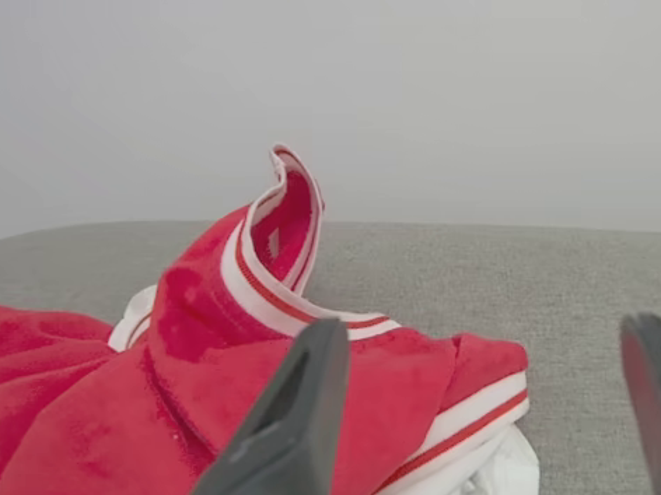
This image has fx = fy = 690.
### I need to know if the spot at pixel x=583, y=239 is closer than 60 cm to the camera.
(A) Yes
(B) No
A

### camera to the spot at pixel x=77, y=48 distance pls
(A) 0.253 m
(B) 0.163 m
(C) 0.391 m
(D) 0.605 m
D

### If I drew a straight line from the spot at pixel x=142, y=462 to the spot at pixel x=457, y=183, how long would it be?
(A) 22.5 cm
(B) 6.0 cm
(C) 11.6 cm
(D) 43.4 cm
D

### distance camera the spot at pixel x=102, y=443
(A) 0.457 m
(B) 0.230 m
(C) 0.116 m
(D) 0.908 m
B

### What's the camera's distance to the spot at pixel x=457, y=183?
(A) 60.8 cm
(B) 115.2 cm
A

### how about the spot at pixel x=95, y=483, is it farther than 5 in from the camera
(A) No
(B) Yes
B

